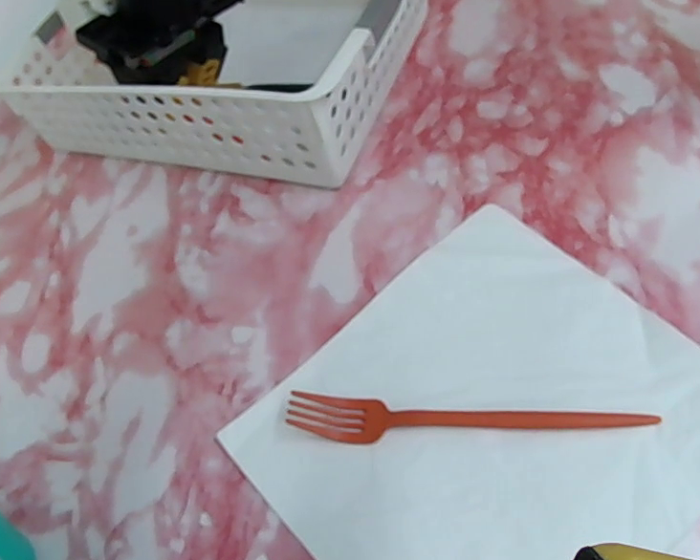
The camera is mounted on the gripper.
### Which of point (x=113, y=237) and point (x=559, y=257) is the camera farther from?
Point (x=113, y=237)

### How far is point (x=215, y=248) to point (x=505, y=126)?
196 millimeters

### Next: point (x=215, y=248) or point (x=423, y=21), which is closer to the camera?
Point (x=215, y=248)

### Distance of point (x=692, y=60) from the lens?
393 millimeters

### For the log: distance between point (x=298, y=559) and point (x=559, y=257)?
201 millimeters

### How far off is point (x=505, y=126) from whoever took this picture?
392 millimeters

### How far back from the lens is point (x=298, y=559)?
276 millimeters

